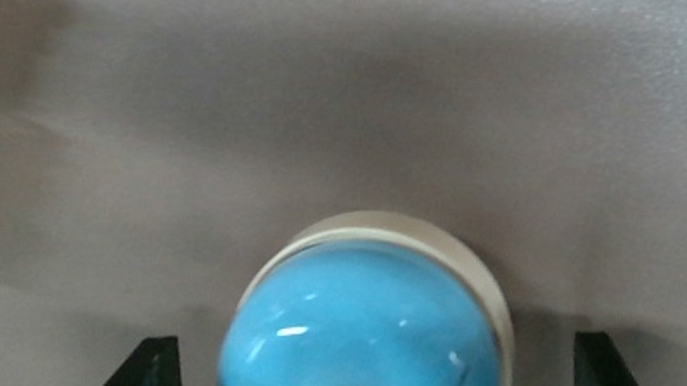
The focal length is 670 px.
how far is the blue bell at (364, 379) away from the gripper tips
Around 4.4 cm
